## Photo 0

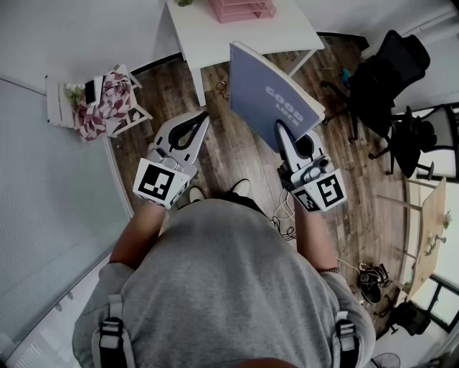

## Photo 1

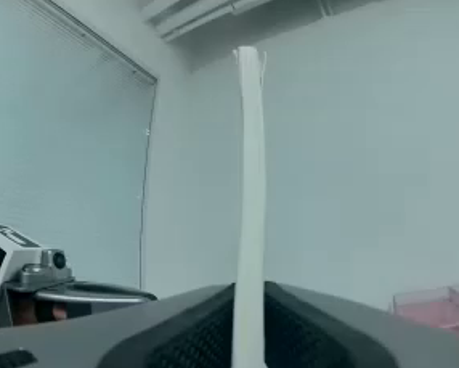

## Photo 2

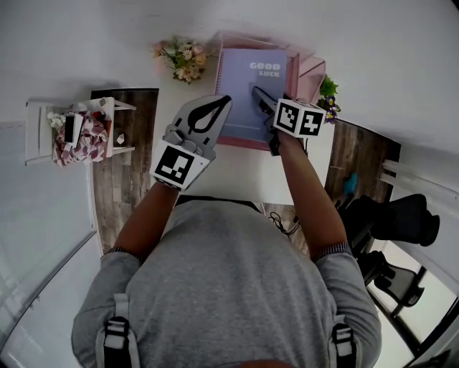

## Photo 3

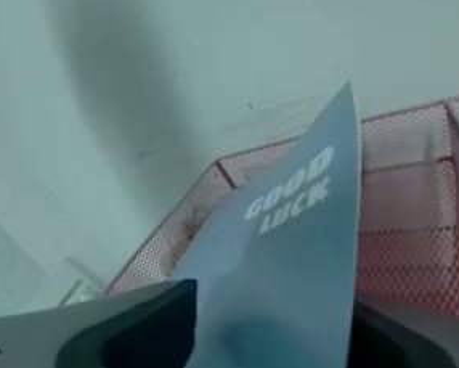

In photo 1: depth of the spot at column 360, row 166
96.5 centimetres
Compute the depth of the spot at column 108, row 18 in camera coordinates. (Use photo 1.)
106.3 centimetres
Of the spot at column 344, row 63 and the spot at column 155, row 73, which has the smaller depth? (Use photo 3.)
The spot at column 344, row 63
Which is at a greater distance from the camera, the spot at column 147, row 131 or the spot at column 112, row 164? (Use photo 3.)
The spot at column 112, row 164
